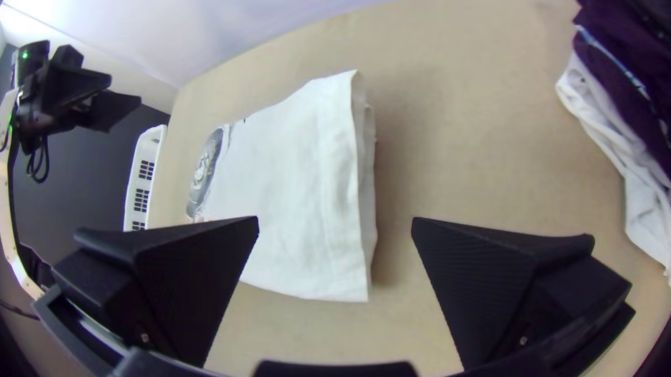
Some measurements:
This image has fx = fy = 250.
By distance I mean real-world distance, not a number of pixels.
The Euclidean distance from the spot at <472, 92> to the spot at <324, 198> measures 18.1 cm.
The distance separating the spot at <229, 290> and the bright white shirt at <294, 190> is roughly 13.6 cm.
The distance from the camera to the spot at <532, 171> exceeds that to the spot at <229, 290> by 9.1 cm.
The depth of the spot at <338, 176> is 19.1 cm.
From the look of it, the bright white shirt at <294, 190> is 21.0 cm from the camera.
